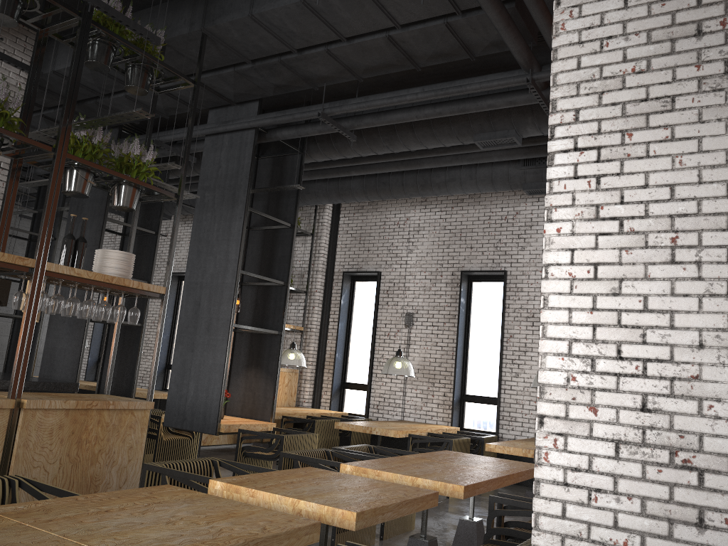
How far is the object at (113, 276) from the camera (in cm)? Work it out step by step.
Endpoints: (103, 274), (132, 274)
Real span ≈ 24.7 cm
Span in the image = 132 - 103 = 29 px
Focal length ≈ 630 px
Distance from the camera = focal length * real span / span in the image = 630 * 24.7 / 29 = 536.6 cm
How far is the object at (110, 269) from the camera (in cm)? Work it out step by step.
Endpoints: (91, 269), (133, 270)
Real span ≈ 36.0 cm
Span in the image = sqrt((133 - 91)^2 + (270 - 269)^2) = 42 px
Distance from the camera = focal length * real span / span in the image = 630 * 36.0 / 42 = 540.0 cm
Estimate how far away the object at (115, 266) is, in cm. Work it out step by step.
Endpoints: (92, 267), (133, 268)
Real span ≈ 35.6 cm
Span in the image = sqrt((133 - 92)^2 + (268 - 267)^2) = 41 px
Distance from the camera = focal length * real span / span in the image = 630 * 35.6 / 41 = 547.0 cm
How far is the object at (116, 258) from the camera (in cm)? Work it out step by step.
Endpoints: (94, 257), (135, 258)
Real span ≈ 35.9 cm
Span in the image = sqrt((135 - 94)^2 + (258 - 257)^2) = 41 px
Distance from the camera = focal length * real span / span in the image = 630 * 35.9 / 41 = 551.6 cm
